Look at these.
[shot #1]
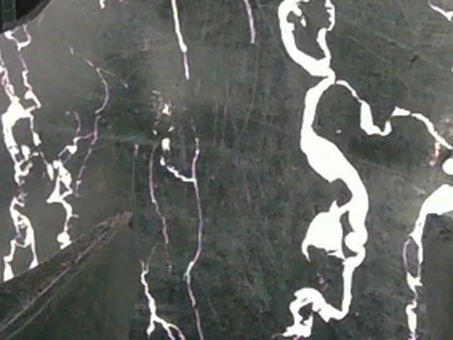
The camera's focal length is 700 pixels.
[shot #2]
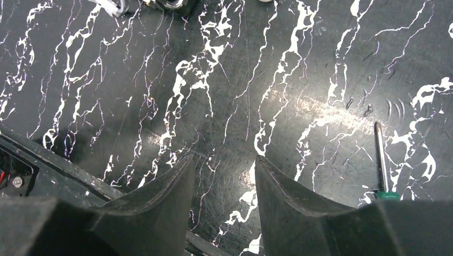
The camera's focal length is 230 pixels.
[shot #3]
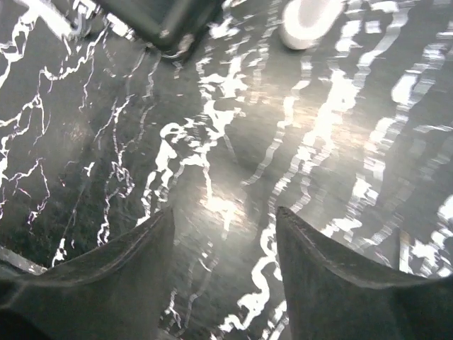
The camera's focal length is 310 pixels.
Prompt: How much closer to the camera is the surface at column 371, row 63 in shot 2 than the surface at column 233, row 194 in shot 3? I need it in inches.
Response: 2.2

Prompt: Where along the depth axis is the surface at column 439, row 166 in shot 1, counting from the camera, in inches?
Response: 8.7

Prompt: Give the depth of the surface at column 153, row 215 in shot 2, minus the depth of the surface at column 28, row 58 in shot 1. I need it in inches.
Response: -8.6

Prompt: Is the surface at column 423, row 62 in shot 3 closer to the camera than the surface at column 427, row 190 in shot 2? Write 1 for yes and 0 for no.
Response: 0

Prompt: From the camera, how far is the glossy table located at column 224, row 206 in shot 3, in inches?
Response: 12.5

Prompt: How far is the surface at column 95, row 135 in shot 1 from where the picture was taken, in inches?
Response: 11.1

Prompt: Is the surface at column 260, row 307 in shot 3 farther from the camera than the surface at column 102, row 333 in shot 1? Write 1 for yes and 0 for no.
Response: 1

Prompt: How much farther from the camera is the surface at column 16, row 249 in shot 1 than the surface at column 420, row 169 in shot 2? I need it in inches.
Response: 2.9

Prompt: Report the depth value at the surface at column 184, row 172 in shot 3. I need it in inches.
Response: 12.5

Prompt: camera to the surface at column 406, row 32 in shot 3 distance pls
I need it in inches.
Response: 11.1

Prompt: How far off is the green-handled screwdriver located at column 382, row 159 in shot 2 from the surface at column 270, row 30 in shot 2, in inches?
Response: 7.9

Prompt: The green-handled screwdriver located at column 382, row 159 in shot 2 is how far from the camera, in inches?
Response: 9.9

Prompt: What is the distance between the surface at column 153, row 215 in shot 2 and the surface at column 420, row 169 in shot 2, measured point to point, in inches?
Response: 11.3

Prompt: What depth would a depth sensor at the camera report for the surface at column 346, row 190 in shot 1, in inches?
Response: 9.4

